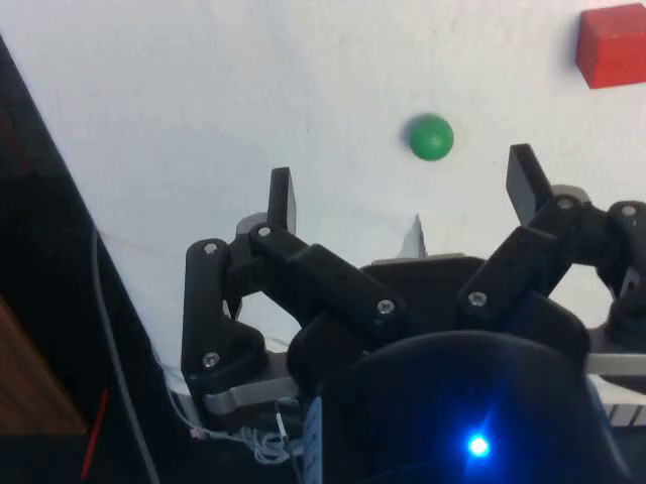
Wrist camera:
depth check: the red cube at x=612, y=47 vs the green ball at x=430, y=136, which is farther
the green ball
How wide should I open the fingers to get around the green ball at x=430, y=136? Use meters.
roughly 0.042 m
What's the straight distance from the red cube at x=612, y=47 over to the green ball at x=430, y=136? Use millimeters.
roughly 165 mm
